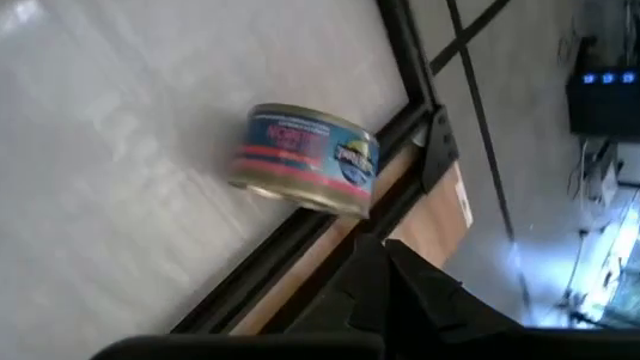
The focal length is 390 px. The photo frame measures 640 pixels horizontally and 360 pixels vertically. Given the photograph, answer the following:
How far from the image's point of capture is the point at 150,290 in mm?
225

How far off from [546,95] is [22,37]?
2.734m

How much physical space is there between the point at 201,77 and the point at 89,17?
0.058 meters

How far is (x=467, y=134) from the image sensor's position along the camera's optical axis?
183.4 cm

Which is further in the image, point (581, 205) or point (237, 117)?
point (581, 205)

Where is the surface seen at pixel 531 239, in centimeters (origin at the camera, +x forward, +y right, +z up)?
(254.8, 147.5, -41.7)

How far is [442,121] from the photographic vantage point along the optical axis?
1.165 ft

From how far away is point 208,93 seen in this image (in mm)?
228

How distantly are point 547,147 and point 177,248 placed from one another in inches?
109.87

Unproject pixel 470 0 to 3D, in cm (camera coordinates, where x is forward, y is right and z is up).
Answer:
(169.9, 68.7, 81.7)

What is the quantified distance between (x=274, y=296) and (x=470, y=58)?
1.780 m

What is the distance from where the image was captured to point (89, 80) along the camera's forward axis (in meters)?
0.190

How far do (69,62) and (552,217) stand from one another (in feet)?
10.348

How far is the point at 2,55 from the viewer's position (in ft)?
0.558

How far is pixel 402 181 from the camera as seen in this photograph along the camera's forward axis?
351mm

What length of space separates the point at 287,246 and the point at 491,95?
194.3 cm

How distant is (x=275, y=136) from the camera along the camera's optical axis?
0.658 ft

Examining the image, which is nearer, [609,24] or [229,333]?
[229,333]

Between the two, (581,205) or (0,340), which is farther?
(581,205)

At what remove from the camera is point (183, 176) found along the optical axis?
0.227 metres

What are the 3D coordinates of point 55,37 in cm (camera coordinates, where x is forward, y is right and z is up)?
(18.0, -11.8, 6.4)

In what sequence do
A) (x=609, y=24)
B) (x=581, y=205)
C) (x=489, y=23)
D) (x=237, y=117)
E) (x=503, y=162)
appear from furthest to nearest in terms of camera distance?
(x=581, y=205) → (x=609, y=24) → (x=503, y=162) → (x=489, y=23) → (x=237, y=117)

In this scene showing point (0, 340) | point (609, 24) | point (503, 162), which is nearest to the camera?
point (0, 340)
